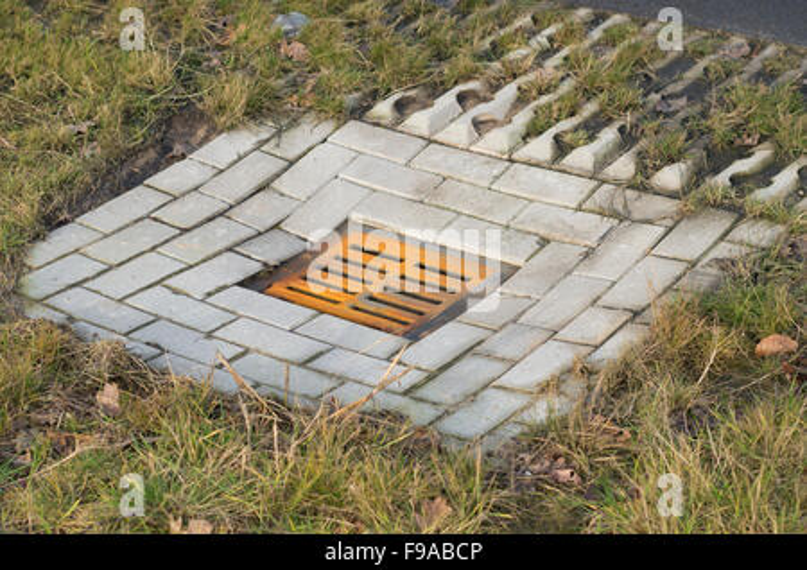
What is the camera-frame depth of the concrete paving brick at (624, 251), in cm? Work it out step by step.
Opposite edges: (574, 272), (665, 228)
Actual size parallel to the image plane ≈ 40.6 cm
Size in pixels = √((665 − 574)² + (272 − 228)²) = 101 px
Focal length ≈ 1210 px
Distance = focal length × actual size / size in pixels = 1210 × 40.6 / 101 = 486.4 cm
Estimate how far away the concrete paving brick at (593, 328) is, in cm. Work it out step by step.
Opposite edges: (555, 337), (632, 314)
Actual size parallel to the image plane ≈ 29.6 cm
Size in pixels = √((632 − 555)² + (337 − 314)²) = 80 px
Distance = focal length × actual size / size in pixels = 1210 × 29.6 / 80 = 447.7 cm
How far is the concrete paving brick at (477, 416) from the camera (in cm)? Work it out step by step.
Opposite edges: (436, 426), (531, 398)
Actual size parallel to the image plane ≈ 33.6 cm
Size in pixels = √((531 − 436)² + (426 − 398)²) = 99 px
Distance = focal length × actual size / size in pixels = 1210 × 33.6 / 99 = 410.7 cm
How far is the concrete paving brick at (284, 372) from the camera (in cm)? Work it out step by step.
Opposite edges: (233, 361), (329, 391)
Actual size parallel to the image plane ≈ 36.3 cm
Size in pixels = √((329 − 233)² + (391 − 361)²) = 101 px
Distance = focal length × actual size / size in pixels = 1210 × 36.3 / 101 = 434.9 cm
